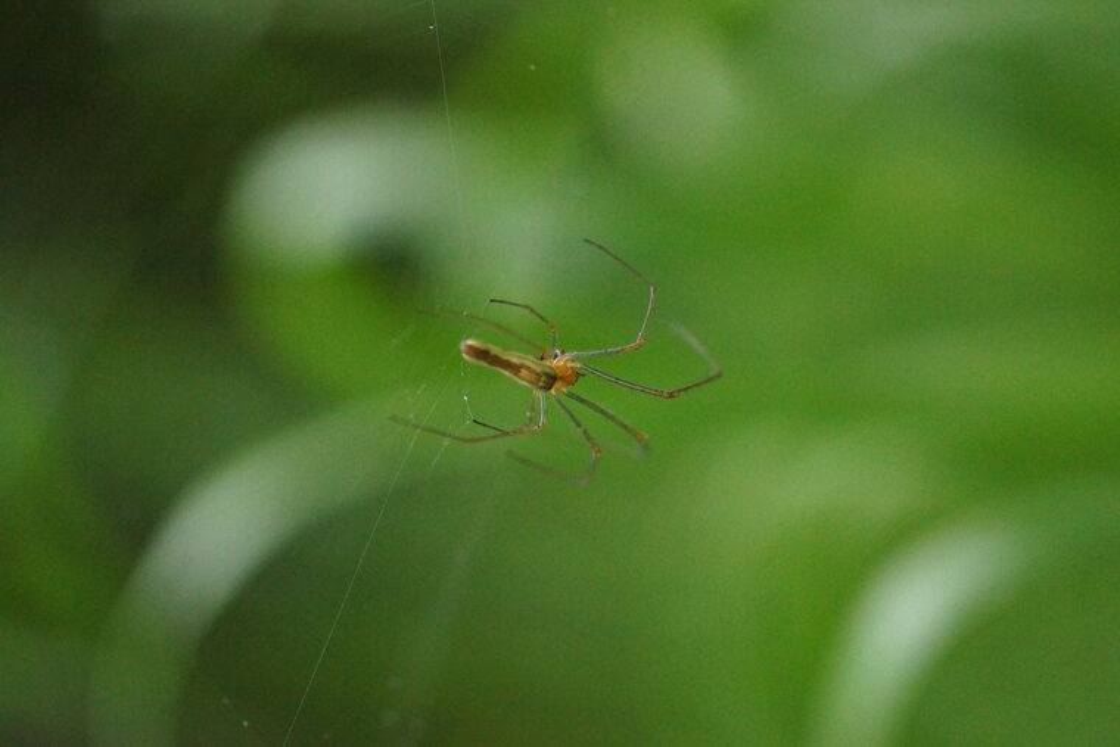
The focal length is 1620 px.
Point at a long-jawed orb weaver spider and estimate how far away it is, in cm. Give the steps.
Pixel: (562, 377)
Edges: (391, 419), (703, 348)
Span in the image = √((703 - 391)² + (419 - 348)²) = 320 px
True span ≈ 2.5 cm
Distance from the camera = focal length · true span / span in the image = 1620 · 2.5 / 320 = 12.7 cm
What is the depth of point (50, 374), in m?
0.144
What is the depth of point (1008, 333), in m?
0.136
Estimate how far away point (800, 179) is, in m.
0.137
